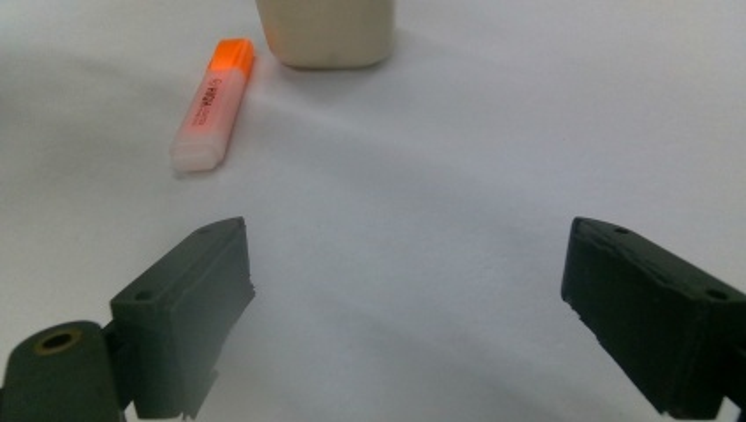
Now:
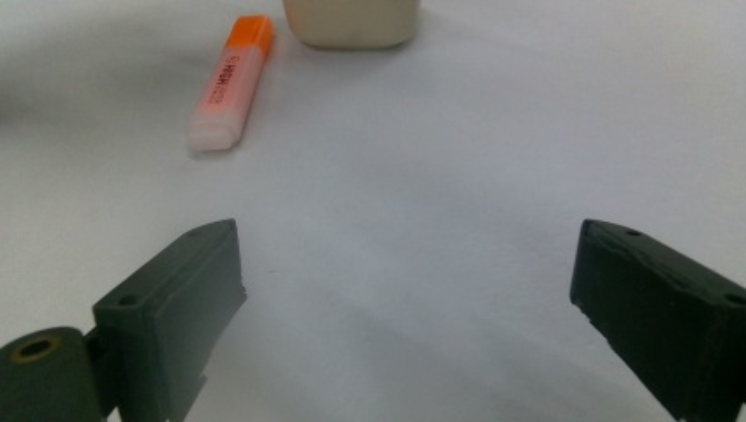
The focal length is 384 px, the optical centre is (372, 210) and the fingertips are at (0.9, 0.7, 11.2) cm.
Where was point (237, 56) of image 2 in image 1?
[219, 79]
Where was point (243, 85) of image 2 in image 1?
[226, 107]
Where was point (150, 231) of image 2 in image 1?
[139, 249]
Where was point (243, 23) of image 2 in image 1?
[225, 46]
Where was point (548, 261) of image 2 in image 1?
[538, 260]
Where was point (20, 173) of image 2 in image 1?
[5, 198]
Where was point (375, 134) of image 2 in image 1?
[356, 150]
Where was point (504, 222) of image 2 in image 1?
[492, 225]
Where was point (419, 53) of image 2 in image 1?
[397, 71]
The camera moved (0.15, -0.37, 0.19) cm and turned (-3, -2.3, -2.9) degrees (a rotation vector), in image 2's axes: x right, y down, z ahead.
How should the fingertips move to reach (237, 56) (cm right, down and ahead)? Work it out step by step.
Same point in image 1: (219, 79)
Lens distortion: small
Without the rotation = (219, 79) rotated by (3, 2.3, 2.9) degrees = (241, 51)
Disparity in y = 51 - 56 = -5 px, too small to triangulate
Depth ~ 21.5 cm
Right of the camera = (x - centre x) * depth / focal length = (237 - 372) * 21.5 / 384 = -7.6 cm
Down from the camera = (y - centre y) * depth / focal length = (56 - 210) * 21.5 / 384 = -8.6 cm
Offset = (right, down, depth) - fingertips = (-7.6, -8.6, 21.5) - (0.9, 0.7, 11.2) = (-8.5, -9.3, 10.3) cm
Is that point where the fingertips would close? no
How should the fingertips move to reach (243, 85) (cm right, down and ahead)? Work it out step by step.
Same point in image 1: (226, 107)
Lens distortion: small
Without the rotation = (226, 107) rotated by (3, 2.3, 2.9) degrees = (247, 80)
Disparity in y = 80 - 85 = -5 px, too small to triangulate
Depth ~ 19.9 cm
Right of the camera = (x - centre x) * depth / focal length = (243 - 372) * 19.9 / 384 = -6.7 cm
Down from the camera = (y - centre y) * depth / focal length = (85 - 210) * 19.9 / 384 = -6.5 cm
Offset = (right, down, depth) - fingertips = (-6.7, -6.5, 19.9) - (0.9, 0.7, 11.2) = (-7.6, -7.2, 8.7) cm
Is that point where the fingertips would close? no
